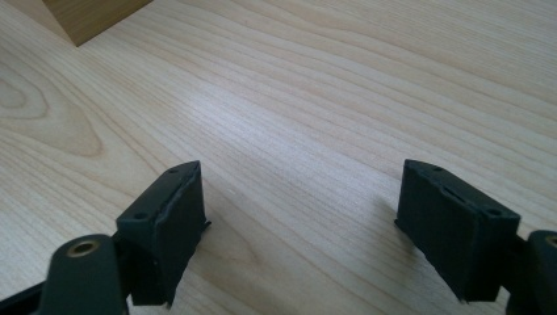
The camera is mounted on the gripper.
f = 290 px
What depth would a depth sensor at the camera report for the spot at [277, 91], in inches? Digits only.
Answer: 5.3
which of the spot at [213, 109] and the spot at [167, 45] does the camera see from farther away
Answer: spot at [167, 45]
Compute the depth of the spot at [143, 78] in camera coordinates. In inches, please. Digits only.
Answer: 5.4
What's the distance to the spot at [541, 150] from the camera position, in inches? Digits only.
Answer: 4.6
